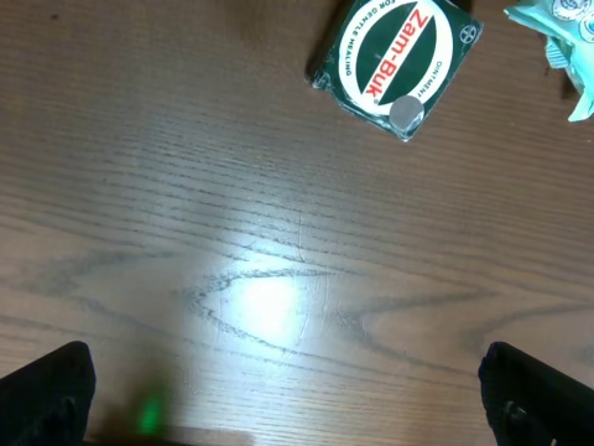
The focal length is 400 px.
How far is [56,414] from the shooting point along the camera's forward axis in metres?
0.080

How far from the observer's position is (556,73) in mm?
225

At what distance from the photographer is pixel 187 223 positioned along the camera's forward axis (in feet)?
0.823

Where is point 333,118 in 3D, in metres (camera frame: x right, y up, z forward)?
(0.020, 0.059, 0.228)

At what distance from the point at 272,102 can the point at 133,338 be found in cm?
19.6

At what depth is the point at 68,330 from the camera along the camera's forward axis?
282 millimetres

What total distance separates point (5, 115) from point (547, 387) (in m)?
0.267

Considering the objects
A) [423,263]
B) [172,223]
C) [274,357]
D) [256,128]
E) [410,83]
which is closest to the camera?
[410,83]

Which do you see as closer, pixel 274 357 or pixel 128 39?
pixel 128 39

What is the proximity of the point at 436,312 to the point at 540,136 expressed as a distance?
5.28 inches

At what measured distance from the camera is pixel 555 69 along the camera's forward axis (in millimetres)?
224

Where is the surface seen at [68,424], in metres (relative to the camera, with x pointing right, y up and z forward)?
(-0.049, -0.043, 0.084)

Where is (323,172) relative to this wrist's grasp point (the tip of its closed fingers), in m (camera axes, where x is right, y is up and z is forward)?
(0.020, 0.064, 0.147)

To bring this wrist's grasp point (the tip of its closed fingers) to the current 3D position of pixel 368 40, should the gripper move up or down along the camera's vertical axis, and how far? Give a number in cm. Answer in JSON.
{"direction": "up", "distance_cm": 11.9}

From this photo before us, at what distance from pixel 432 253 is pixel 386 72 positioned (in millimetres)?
128

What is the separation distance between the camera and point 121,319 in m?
0.280

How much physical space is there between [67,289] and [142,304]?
51mm

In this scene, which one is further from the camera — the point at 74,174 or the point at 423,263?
the point at 423,263

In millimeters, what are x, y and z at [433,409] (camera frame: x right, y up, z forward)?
(114, -156, 337)

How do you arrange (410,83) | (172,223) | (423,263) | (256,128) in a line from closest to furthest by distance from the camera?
(410,83) → (256,128) → (172,223) → (423,263)

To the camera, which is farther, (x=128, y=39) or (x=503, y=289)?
(x=503, y=289)

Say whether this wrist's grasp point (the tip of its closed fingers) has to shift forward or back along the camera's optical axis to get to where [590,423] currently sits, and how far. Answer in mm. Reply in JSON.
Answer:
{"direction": "back", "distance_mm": 32}

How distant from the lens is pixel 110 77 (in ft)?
0.694

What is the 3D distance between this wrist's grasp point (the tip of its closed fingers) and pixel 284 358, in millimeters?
219

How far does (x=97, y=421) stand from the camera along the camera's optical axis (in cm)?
32.4

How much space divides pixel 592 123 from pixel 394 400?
0.242 metres

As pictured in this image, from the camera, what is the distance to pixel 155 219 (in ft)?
0.816
